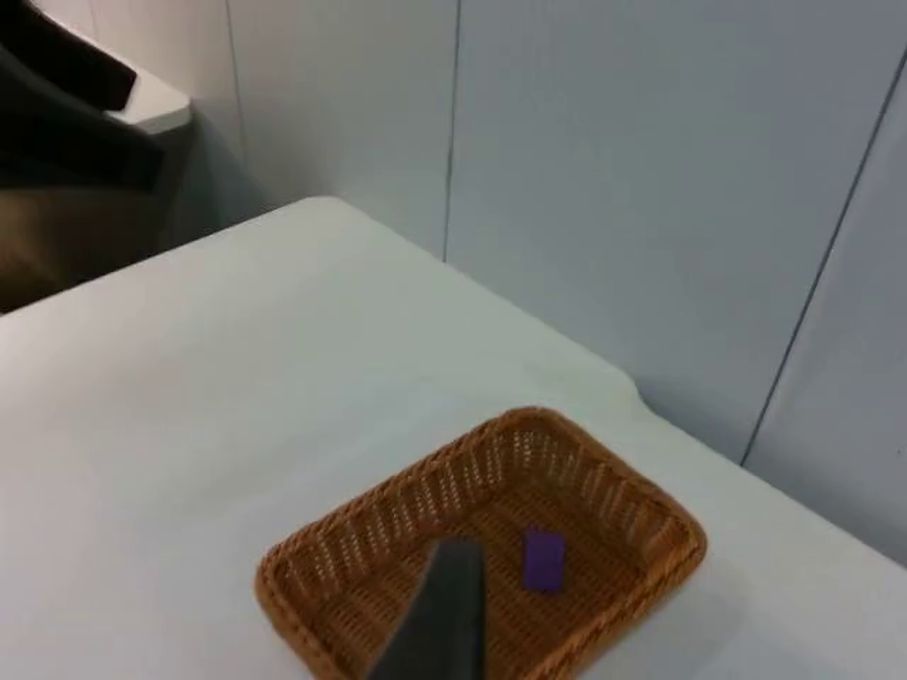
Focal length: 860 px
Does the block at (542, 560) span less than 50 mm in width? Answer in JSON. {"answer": true}
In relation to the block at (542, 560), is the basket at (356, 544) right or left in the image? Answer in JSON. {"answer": "left"}
